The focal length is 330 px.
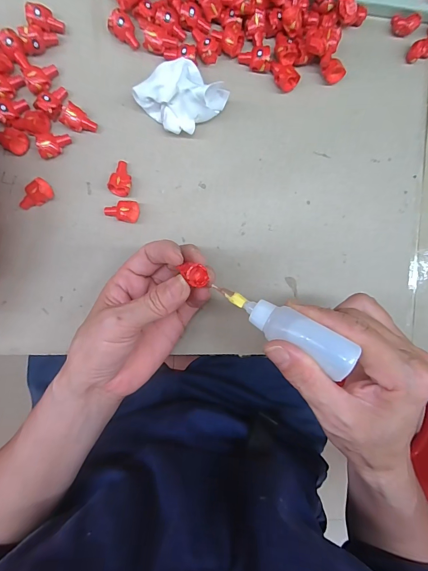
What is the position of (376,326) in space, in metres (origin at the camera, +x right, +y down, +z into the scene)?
(0.094, 0.024, 0.188)

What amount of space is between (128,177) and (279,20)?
170 mm

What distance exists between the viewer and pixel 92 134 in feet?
0.884

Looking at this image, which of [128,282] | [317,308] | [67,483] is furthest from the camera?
[67,483]

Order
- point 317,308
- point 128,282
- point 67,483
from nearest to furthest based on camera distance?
1. point 317,308
2. point 128,282
3. point 67,483

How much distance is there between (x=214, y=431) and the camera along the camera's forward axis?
358 mm

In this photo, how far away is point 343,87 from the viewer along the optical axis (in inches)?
11.04

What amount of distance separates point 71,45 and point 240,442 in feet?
1.284

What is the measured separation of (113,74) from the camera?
0.268 m

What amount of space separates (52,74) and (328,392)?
30.1 cm

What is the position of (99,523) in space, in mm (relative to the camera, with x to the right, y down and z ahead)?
(-78, 163, 220)

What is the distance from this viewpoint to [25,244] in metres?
0.267

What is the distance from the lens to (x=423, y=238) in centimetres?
28.9

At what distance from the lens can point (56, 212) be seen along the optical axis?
0.267 m

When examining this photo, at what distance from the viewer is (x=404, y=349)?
0.181m

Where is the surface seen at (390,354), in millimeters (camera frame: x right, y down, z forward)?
(94, 37, 172)

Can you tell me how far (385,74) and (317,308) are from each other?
231 mm

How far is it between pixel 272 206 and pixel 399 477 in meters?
0.215

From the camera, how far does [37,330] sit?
26.8 centimetres

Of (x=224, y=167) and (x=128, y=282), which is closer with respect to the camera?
(x=128, y=282)

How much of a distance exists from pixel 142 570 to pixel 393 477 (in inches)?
6.39

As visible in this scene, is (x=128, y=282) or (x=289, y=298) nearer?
(x=128, y=282)
